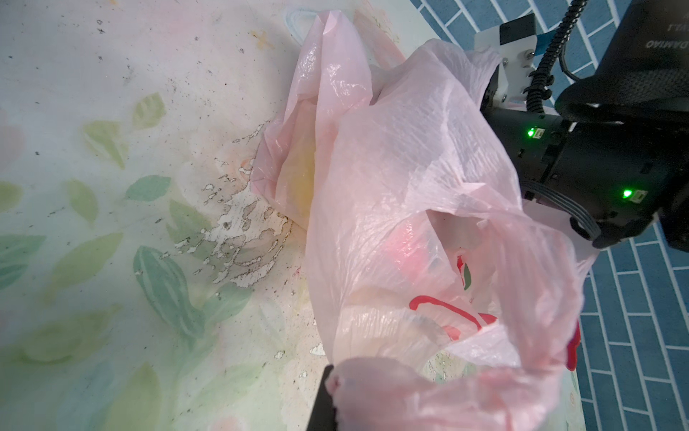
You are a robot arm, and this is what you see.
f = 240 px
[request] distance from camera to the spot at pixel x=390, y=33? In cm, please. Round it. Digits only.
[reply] 39
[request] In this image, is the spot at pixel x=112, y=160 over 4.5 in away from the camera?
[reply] yes
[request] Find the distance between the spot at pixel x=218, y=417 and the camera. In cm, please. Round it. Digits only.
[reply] 16
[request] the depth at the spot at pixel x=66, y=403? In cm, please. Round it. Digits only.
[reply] 13
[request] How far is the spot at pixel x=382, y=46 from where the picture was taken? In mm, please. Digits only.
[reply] 369
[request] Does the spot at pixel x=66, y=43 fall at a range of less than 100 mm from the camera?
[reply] no
